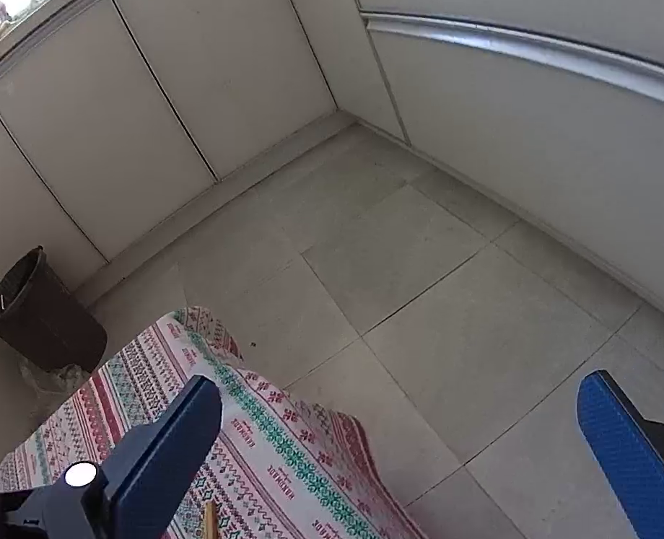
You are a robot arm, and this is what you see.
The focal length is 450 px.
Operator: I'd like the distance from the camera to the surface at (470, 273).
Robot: 75.6 cm.
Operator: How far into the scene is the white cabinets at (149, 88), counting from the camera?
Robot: 99.0 cm.
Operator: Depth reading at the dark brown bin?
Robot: 89.8 cm.
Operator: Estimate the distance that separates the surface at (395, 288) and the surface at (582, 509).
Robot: 49.9 cm.
